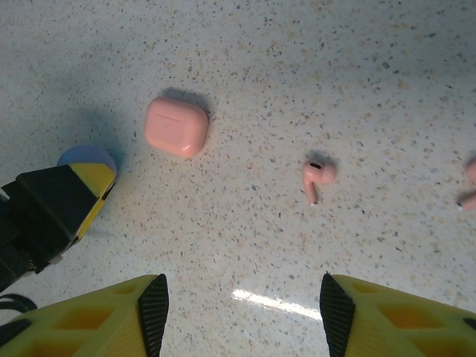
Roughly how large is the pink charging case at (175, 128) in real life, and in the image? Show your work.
Physical size ≈ 4.3 cm
Edge pixels: (169, 152), (182, 102)
Apparent size = sqrt((182 - 169)^2 + (152 - 102)^2) = 52 px
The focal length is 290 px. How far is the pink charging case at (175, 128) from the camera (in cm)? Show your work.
Distance from the camera = focal length * physical size / apparent size = 290 * 4.3 / 52 = 24.0 cm
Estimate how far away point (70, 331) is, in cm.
5.9
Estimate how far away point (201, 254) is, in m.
0.259
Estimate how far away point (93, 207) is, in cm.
23.6
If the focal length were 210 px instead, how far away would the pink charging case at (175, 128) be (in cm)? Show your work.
Distance from the camera = focal length * physical size / apparent size = 210 * 4.3 / 52 = 17.4 cm
